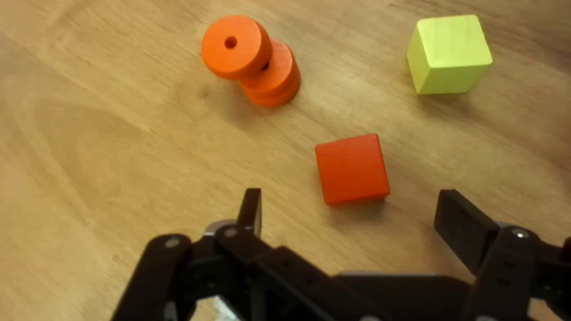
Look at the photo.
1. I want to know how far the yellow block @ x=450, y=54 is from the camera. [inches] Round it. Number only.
6
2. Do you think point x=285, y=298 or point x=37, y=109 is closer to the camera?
point x=285, y=298
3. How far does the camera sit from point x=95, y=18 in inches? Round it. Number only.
10
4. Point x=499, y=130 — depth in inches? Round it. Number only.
7
